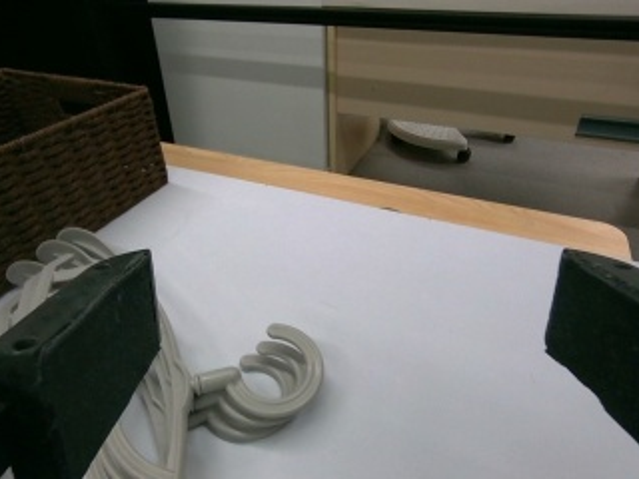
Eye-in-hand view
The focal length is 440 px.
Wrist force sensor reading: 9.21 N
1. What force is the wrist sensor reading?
The wrist force sensor reads 9.21 N.
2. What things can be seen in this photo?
Grey plastic hangers, a brown woven basket, a white-topped table, dark gripper fingers
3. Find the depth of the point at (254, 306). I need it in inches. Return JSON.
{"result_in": 14.2}
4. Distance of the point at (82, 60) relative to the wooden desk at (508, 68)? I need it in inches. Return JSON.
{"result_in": 51.9}
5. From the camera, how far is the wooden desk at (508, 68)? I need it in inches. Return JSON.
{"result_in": 49.4}
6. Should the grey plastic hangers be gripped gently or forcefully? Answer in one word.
Gently
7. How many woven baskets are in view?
One basket
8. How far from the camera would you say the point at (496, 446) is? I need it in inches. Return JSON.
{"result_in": 10.2}
